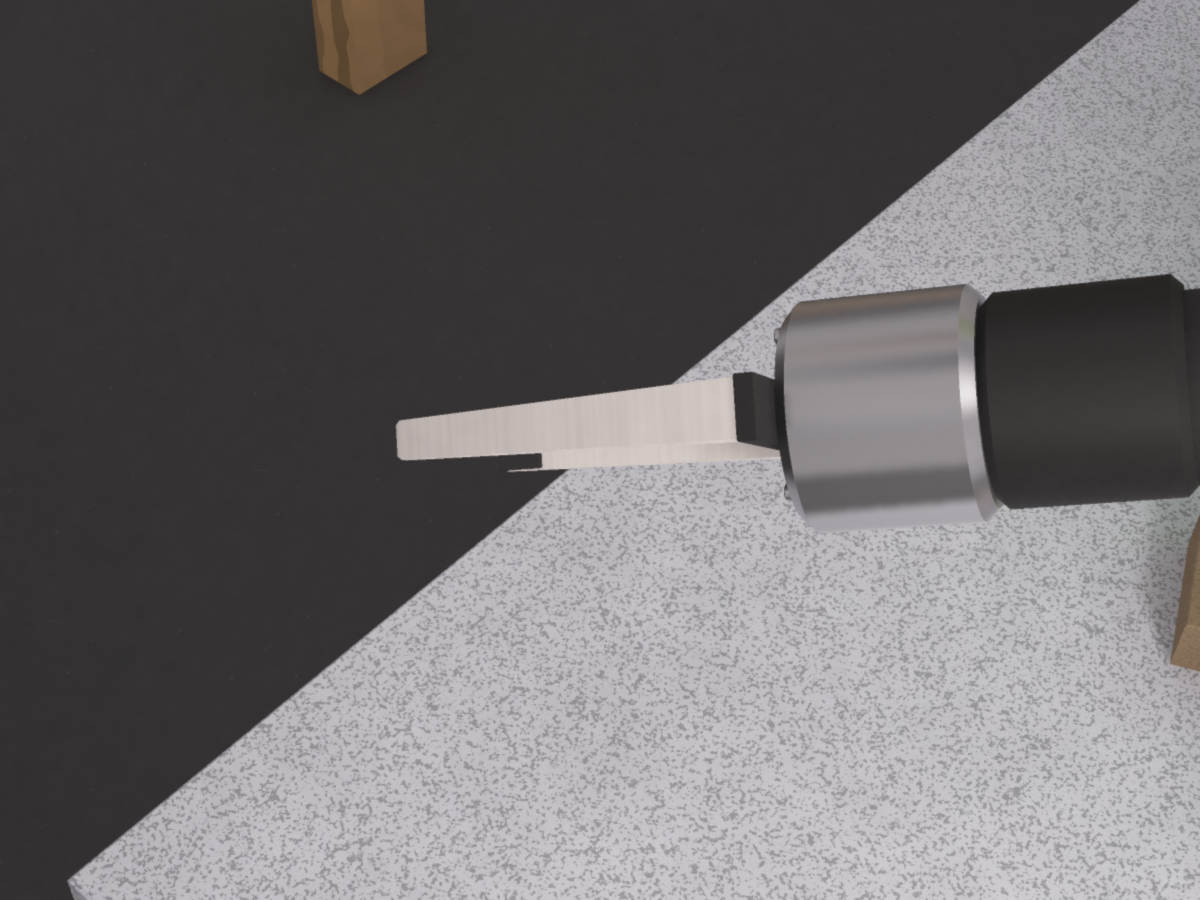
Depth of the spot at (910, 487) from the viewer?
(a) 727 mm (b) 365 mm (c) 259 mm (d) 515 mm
(d) 515 mm

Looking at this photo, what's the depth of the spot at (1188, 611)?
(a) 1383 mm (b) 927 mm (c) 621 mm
(b) 927 mm

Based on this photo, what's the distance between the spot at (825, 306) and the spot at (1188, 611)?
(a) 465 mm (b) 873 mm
(a) 465 mm

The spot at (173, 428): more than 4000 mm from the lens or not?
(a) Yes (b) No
(b) No

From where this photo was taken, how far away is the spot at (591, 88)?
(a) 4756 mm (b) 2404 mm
(b) 2404 mm

